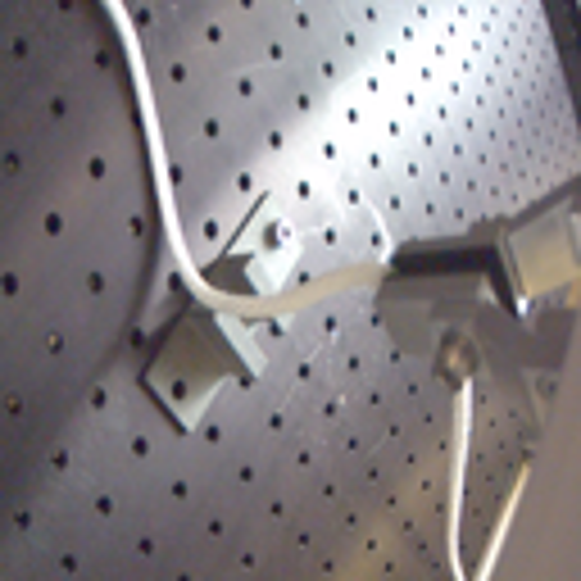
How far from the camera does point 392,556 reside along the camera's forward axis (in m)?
0.296

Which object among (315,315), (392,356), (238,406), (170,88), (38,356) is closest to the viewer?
(38,356)

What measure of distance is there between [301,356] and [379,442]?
0.075m

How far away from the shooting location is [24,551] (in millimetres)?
163

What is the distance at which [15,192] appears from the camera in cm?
16.1

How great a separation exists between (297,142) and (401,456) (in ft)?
0.535

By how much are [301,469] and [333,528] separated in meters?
0.040

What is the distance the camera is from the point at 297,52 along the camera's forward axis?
0.789 feet

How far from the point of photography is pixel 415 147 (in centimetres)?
29.9

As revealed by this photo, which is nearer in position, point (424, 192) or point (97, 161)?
point (97, 161)

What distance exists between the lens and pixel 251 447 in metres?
0.229

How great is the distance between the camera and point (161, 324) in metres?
0.200

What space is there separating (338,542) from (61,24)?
9.75 inches

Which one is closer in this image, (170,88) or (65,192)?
(65,192)

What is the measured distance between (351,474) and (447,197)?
15.8 centimetres

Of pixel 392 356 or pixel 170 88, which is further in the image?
pixel 392 356

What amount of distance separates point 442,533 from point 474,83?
0.263m

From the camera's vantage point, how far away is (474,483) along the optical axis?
35.7cm

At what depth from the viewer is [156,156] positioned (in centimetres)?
19.1

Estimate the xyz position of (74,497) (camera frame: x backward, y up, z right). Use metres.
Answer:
(-0.177, -0.063, -0.091)

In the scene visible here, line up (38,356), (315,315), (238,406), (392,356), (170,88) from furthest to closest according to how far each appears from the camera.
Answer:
(392,356) > (315,315) > (238,406) > (170,88) > (38,356)

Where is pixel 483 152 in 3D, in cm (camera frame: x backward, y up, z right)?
(-35.2, 8.4, 14.9)

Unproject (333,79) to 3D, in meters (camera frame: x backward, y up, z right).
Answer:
(-0.256, 0.090, 0.022)
